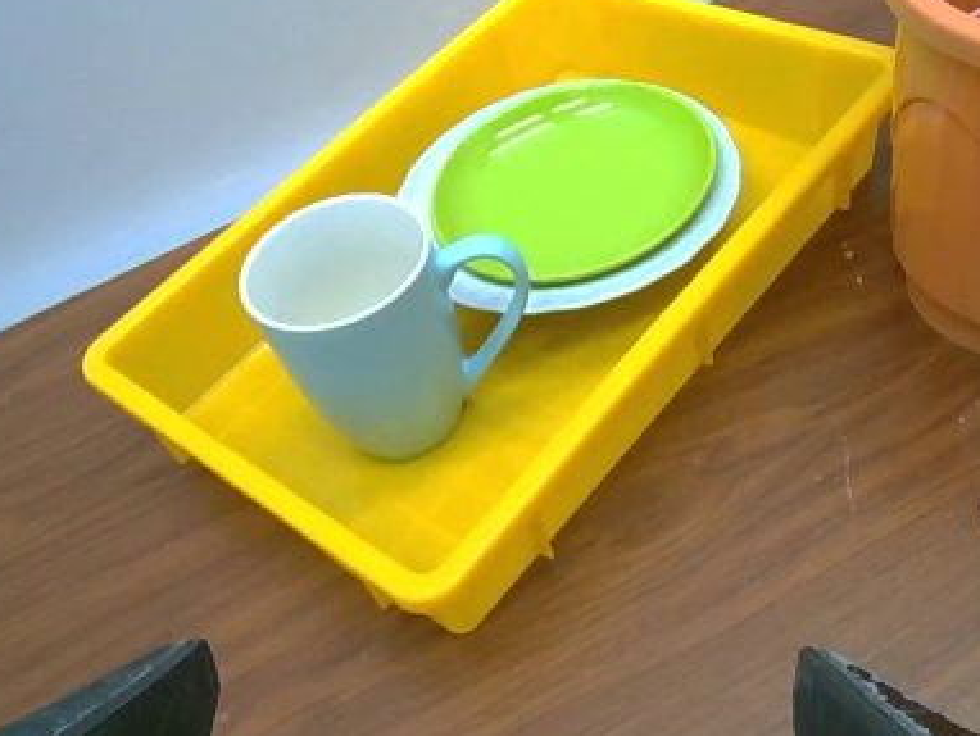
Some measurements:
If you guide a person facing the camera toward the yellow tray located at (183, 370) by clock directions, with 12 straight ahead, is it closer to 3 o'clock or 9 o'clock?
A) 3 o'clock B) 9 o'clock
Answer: A
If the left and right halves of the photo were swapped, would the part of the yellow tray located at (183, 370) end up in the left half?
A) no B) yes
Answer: A
